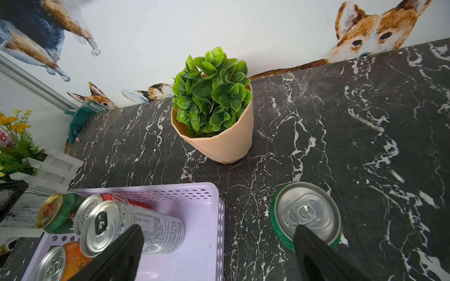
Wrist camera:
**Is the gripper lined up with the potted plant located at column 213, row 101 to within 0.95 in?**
nope

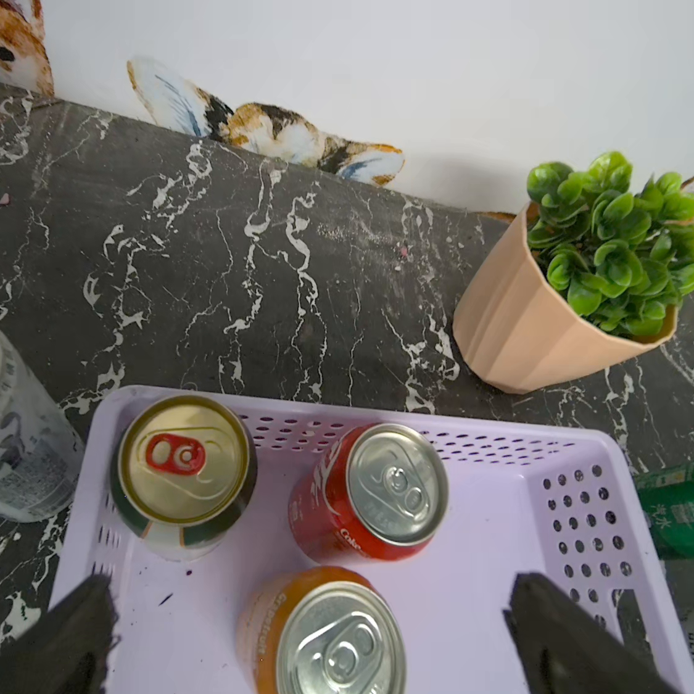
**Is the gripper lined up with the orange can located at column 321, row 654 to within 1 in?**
nope

